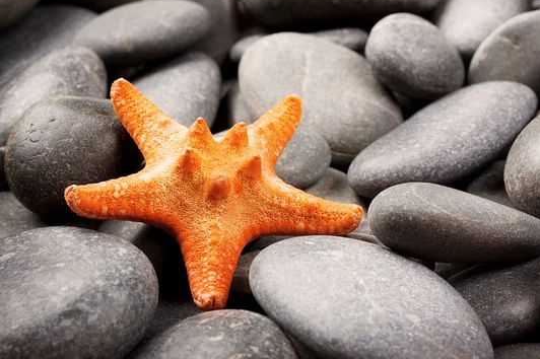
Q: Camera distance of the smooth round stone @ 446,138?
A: 35.9 cm
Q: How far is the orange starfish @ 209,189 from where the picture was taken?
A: 31.0 cm
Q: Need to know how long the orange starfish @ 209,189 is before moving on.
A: 9.0 cm
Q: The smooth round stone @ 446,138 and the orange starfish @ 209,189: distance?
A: 9.4 cm
